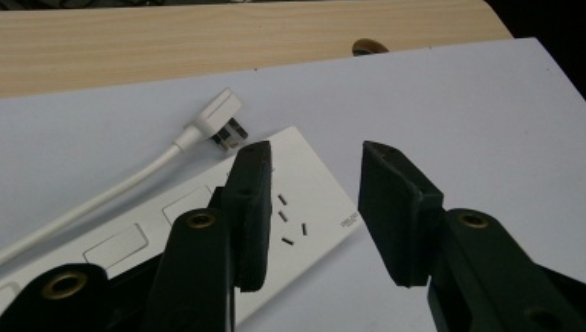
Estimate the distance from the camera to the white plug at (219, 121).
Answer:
about 0.218 meters
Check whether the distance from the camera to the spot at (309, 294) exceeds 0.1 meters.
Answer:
yep
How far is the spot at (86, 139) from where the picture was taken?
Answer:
about 0.221 meters
